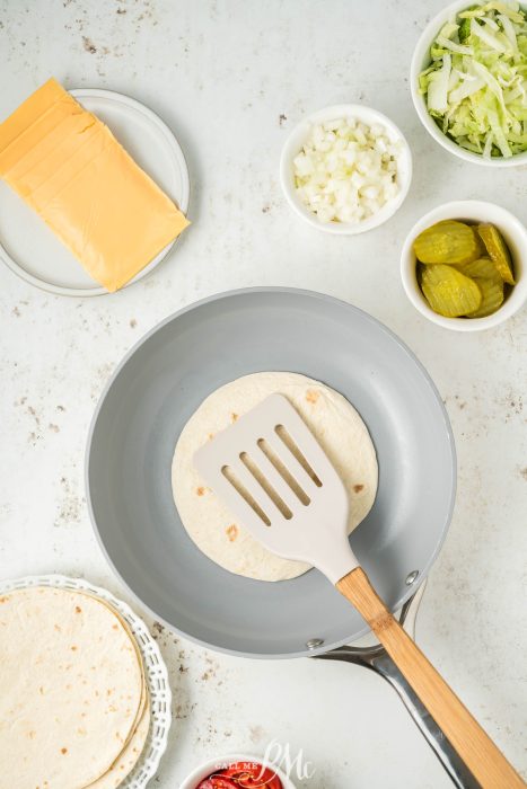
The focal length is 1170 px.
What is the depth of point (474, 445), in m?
0.962
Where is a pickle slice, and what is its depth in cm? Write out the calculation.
Position in the image: (448, 244)
Opposite edges: (413, 245), (481, 242)
Span in the image = √((481 − 413)² + (245 − 242)²) = 68 px
Actual span ≈ 5.2 cm
Depth = focal length × actual span / span in the image = 1170 × 5.2 / 68 = 89.5 cm
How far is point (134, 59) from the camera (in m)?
1.004
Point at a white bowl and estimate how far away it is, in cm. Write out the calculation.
Position in the image: (301, 139)
Opposite edges: (282, 151), (410, 183)
Span in the image = √((410 − 282)² + (183 − 151)²) = 132 px
Actual span ≈ 10.5 cm
Depth = focal length × actual span / span in the image = 1170 × 10.5 / 132 = 93.1 cm
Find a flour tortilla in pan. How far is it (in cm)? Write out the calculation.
Position in the image: (323, 426)
Opposite edges: (190, 534), (345, 399)
Span in the image = √((345 − 190)² + (534 − 399)²) = 206 px
Actual span ≈ 16.3 cm
Depth = focal length × actual span / span in the image = 1170 × 16.3 / 206 = 92.6 cm
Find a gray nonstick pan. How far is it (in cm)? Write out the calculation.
Position in the image: (164, 416)
Opposite edges: (116, 572), (418, 362)
Span in the image = √((418 − 116)² + (572 − 362)²) = 368 px
Actual span ≈ 29.1 cm
Depth = focal length × actual span / span in the image = 1170 × 29.1 / 368 = 92.5 cm
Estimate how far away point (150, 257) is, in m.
0.967
